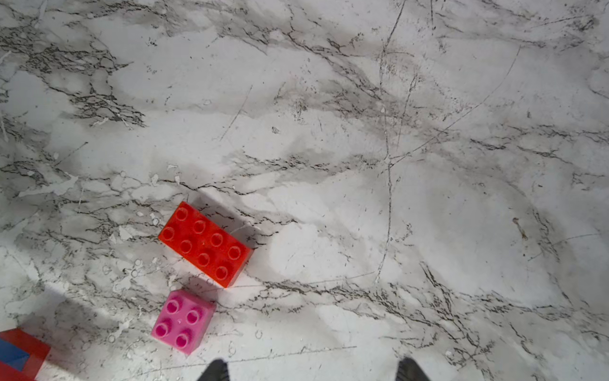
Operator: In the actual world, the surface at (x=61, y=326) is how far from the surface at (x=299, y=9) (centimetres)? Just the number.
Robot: 31.8
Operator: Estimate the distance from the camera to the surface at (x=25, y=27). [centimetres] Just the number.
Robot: 30.3
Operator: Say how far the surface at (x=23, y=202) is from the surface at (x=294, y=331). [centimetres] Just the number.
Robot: 24.2
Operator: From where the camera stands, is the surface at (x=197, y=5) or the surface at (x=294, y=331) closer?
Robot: surface at (x=294, y=331)
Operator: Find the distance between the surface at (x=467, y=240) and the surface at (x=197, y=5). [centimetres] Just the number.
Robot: 30.9
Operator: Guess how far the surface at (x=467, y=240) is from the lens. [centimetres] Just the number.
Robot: 25.6
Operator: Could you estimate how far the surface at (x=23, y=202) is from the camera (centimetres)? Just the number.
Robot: 26.9
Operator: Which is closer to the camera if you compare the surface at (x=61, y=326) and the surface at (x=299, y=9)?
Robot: surface at (x=61, y=326)
